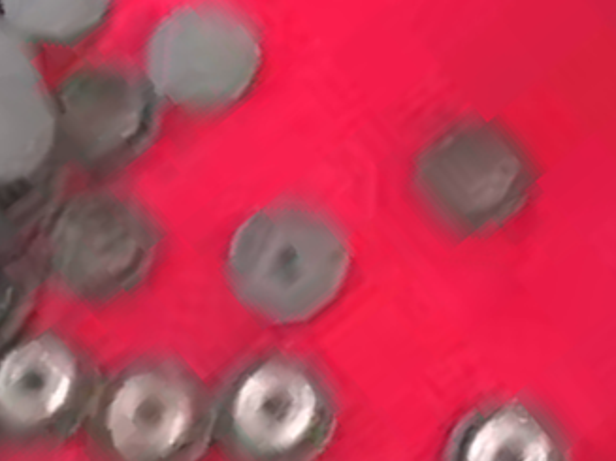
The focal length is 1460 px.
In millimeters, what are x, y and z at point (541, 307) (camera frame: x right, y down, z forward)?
(65, 22, 404)

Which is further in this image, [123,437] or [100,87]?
[100,87]

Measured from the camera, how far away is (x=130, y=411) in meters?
0.413

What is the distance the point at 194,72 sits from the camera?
44.9 cm

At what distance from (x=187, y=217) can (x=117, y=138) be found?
33 millimetres

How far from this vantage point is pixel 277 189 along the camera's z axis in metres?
0.433

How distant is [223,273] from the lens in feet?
1.398

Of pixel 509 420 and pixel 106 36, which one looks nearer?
pixel 509 420

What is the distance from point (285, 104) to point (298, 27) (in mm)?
26

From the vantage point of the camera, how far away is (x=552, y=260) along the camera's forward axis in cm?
40.6

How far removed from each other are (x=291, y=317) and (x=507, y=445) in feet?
0.237

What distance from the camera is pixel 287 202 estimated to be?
0.431 m

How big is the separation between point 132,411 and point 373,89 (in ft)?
0.383

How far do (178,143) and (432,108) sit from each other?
0.251ft

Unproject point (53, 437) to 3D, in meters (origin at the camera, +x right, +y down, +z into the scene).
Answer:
(-0.069, 0.057, 0.412)

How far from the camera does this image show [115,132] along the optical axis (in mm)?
445

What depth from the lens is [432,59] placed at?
435 millimetres

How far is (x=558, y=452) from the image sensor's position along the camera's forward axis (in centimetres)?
39.4

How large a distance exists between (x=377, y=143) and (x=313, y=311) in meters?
0.054

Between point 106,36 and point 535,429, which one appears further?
point 106,36

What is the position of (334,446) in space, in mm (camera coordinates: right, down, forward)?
(7, 59, 400)
